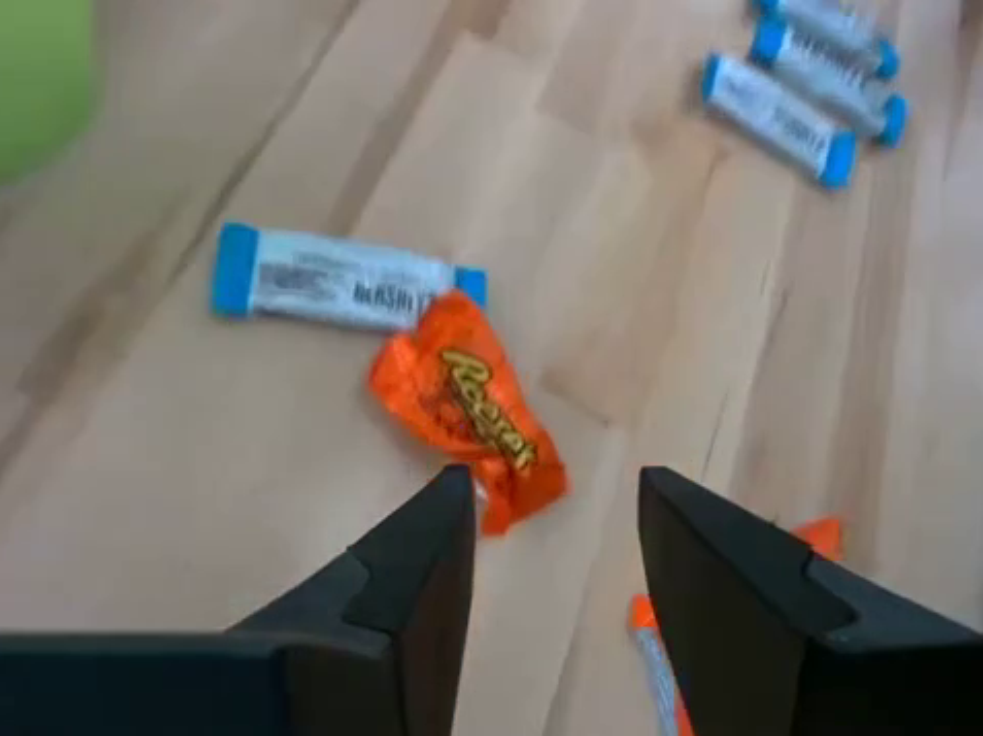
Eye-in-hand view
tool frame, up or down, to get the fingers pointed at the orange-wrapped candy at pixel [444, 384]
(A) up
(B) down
(B) down
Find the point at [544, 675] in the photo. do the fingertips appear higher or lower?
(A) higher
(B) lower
(A) higher
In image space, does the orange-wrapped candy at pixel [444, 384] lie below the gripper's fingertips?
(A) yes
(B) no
(B) no
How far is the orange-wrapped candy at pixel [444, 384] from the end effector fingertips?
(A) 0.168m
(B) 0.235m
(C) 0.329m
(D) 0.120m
(D) 0.120m
